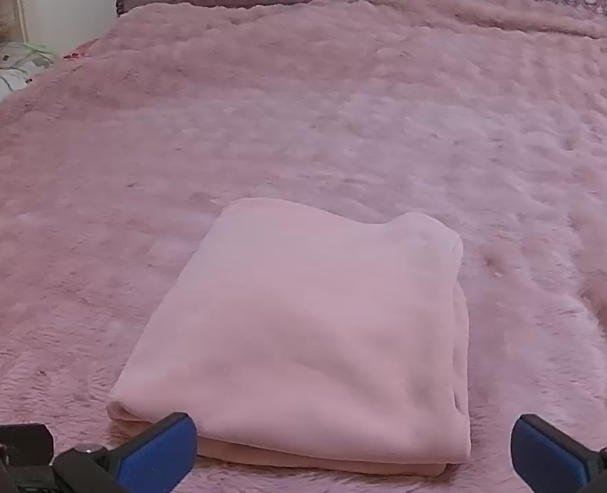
> Tell me how far into the scene the spot at 505,93 sits, measured from the camera.
41.2 inches
> Give me the range from the camera to the spot at 257,231.
19.0 inches
> Does the spot at 428,350 lie beyond 30 inches of the camera?
no
